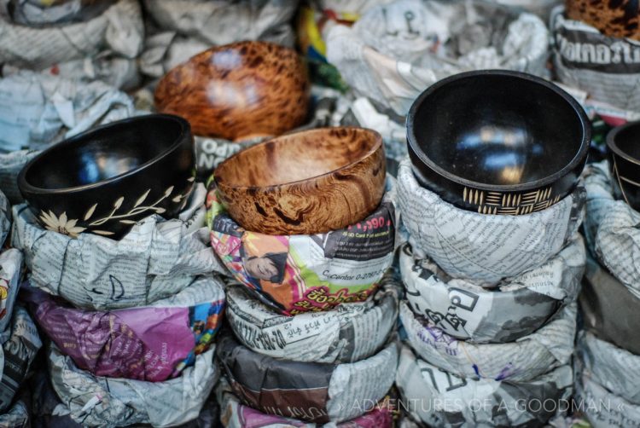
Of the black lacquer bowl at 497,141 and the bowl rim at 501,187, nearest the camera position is the bowl rim.
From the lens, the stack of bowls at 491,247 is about 23.3 in away.
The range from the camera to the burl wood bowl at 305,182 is 23.5 in.
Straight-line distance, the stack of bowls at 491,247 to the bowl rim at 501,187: 1.7 in.
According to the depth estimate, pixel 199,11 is 31.4 in from the camera.
